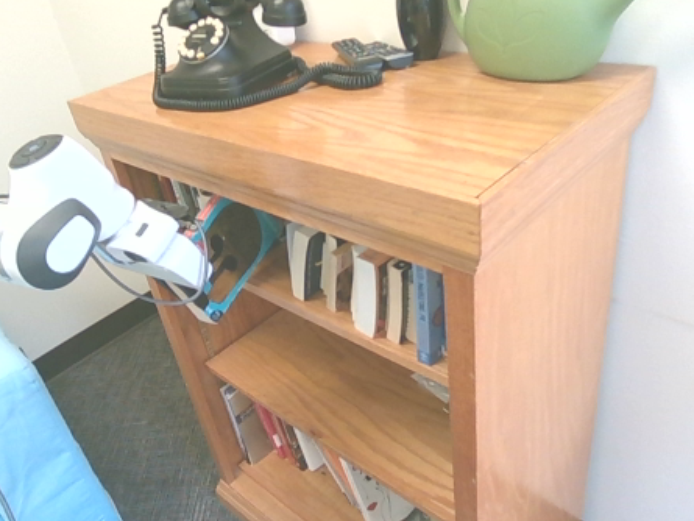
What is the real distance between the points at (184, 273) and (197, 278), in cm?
2.2
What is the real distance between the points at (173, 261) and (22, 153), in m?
0.21
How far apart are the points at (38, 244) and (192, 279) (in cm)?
19.8
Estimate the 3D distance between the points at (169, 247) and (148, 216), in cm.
5.1
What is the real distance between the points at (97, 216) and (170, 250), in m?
0.10
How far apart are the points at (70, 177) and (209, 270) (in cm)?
21.2
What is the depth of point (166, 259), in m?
0.78
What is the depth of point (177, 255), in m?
0.79
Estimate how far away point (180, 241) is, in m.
0.79
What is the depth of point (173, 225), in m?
0.78
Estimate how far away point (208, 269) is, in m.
0.82
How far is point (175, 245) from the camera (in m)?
0.79
